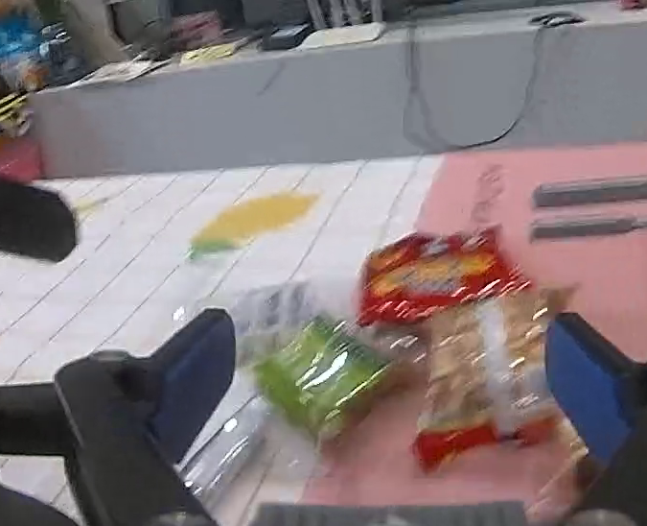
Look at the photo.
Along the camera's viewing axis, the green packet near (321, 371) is 324 mm out.
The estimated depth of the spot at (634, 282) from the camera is 380 mm.
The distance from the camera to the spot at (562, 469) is 278 mm.
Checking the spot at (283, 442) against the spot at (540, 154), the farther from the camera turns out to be the spot at (540, 154).
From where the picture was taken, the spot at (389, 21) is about 1735 mm away.
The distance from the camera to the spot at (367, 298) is 379 mm.
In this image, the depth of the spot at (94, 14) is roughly 2039 mm.
